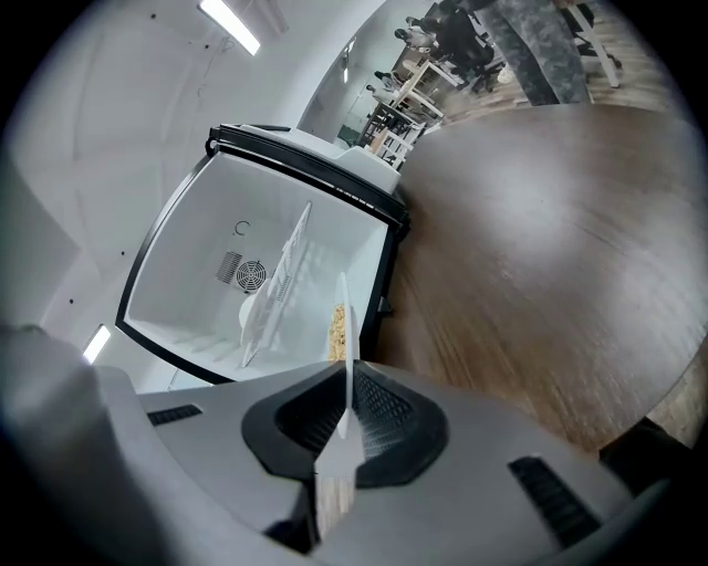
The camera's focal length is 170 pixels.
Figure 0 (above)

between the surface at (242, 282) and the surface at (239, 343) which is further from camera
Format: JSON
{"answer": "surface at (242, 282)"}
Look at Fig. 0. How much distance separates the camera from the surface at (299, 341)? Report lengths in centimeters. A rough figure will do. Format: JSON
{"answer_cm": 44}
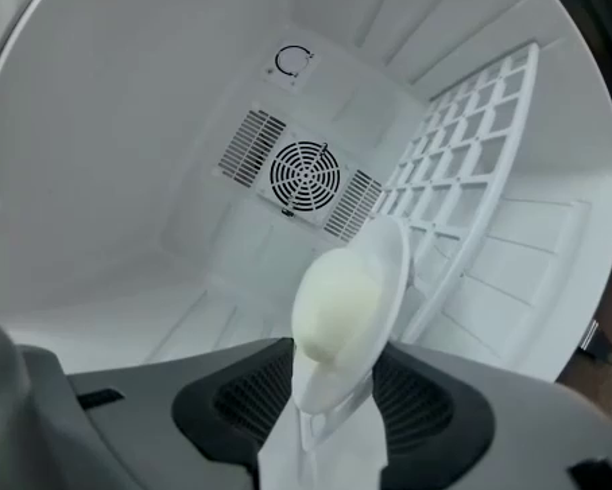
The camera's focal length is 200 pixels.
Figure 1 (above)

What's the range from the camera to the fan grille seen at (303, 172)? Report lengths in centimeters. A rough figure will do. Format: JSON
{"answer_cm": 23}
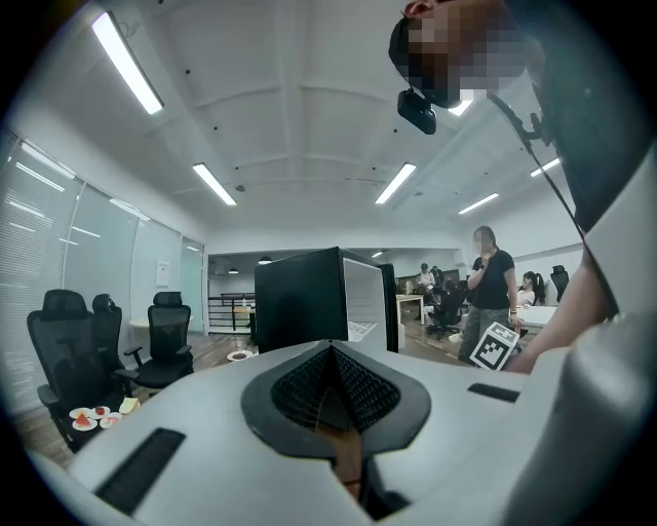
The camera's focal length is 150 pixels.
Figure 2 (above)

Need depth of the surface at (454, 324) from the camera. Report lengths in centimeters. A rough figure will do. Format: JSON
{"answer_cm": 233}
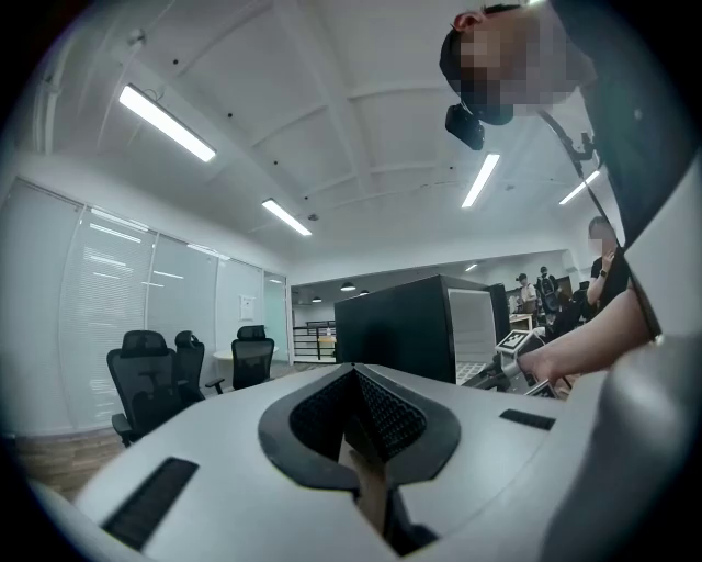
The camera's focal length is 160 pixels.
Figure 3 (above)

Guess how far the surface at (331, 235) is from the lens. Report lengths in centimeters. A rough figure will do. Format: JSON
{"answer_cm": 421}
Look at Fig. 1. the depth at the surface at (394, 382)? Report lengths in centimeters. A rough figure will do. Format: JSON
{"answer_cm": 7}
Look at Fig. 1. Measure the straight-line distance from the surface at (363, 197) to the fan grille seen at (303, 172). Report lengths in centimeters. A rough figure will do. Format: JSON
{"answer_cm": 8}
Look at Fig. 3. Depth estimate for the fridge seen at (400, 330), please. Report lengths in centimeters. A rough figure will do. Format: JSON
{"answer_cm": 30}
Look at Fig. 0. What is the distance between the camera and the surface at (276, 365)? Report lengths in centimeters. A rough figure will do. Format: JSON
{"answer_cm": 32}
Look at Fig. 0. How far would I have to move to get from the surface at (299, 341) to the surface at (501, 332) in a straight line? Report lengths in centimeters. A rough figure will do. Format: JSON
{"answer_cm": 45}
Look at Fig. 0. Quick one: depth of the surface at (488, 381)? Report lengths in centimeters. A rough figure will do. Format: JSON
{"answer_cm": 12}
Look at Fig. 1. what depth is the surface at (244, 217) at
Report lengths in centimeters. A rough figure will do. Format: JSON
{"answer_cm": 24}
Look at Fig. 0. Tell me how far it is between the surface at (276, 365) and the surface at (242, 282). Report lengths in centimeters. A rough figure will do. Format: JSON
{"answer_cm": 25}
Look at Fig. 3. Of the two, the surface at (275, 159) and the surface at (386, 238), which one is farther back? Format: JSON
{"answer": "surface at (386, 238)"}
